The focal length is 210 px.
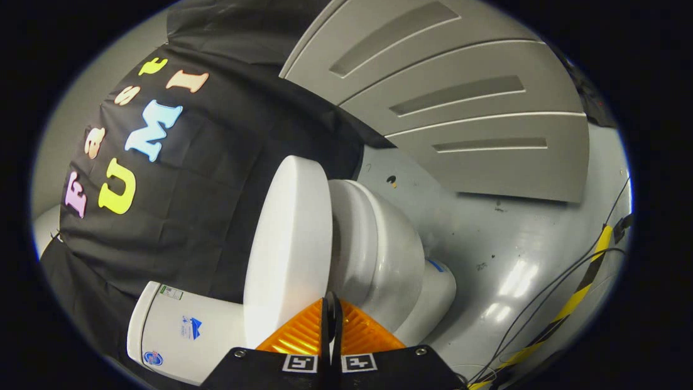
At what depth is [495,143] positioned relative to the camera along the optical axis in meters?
0.23

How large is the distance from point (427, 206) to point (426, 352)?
615 millimetres

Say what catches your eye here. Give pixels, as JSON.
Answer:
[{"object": "lid", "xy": [288, 249]}, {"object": "bowl", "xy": [388, 262]}]

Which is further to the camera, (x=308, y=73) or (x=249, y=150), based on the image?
(x=249, y=150)

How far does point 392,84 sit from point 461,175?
26.8 cm

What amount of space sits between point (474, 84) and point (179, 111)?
4.146ft

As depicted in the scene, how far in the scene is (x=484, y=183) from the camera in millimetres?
361

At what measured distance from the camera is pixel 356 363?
5.4cm

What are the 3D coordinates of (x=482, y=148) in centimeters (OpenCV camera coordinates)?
(21.0, -8.7, 26.0)

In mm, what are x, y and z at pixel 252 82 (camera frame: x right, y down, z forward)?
(-519, -761, 921)

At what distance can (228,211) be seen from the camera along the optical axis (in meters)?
0.90

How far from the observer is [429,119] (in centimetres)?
26.2

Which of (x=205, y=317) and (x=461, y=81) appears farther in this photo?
(x=205, y=317)

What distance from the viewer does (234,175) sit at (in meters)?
0.91

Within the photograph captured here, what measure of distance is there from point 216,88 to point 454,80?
1.21m

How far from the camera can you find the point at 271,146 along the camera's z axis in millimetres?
983

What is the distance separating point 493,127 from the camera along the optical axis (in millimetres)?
203

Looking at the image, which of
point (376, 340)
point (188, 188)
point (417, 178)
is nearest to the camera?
point (376, 340)
